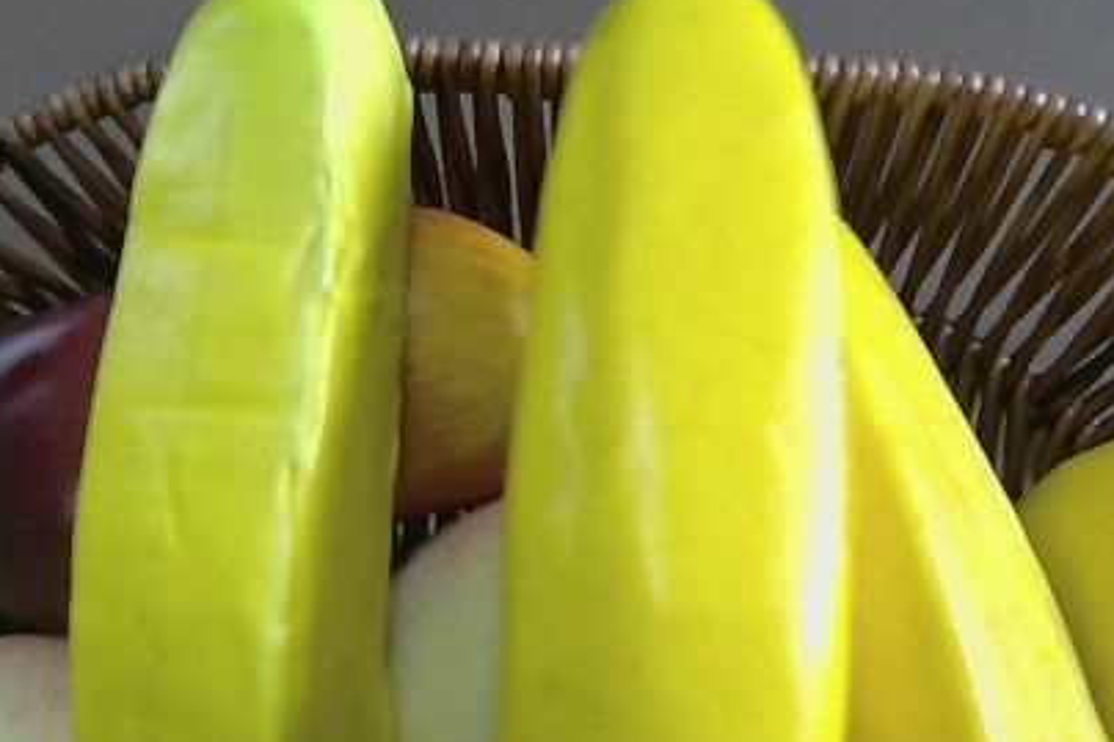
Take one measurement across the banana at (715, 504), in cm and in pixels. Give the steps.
Real size ≈ 3.2 cm
Edge pixels: (509, 499), (839, 507)
Size in pixels = √((839 - 509)² + (507 - 499)²) = 330 px
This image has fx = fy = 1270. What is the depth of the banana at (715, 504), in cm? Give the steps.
Distance = focal length × real size / size in pixels = 1270 × 3.2 / 330 = 12.3 cm
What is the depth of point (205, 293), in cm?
15.9
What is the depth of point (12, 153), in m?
0.218
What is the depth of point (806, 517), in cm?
12.3
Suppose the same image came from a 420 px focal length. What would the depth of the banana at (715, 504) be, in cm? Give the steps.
Distance = focal length × real size / size in pixels = 420 × 3.2 / 330 = 4.1 cm
